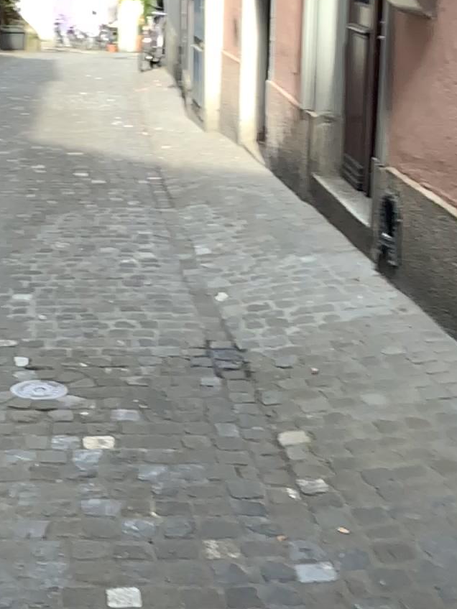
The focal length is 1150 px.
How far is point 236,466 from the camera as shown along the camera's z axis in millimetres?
3346

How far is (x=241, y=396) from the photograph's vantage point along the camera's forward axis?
12.6ft

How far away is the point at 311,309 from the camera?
15.4 feet

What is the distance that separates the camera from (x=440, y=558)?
287cm

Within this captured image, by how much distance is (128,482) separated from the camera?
3.21 m

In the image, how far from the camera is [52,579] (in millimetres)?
2715

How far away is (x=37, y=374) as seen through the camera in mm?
3940

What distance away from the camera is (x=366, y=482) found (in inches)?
128
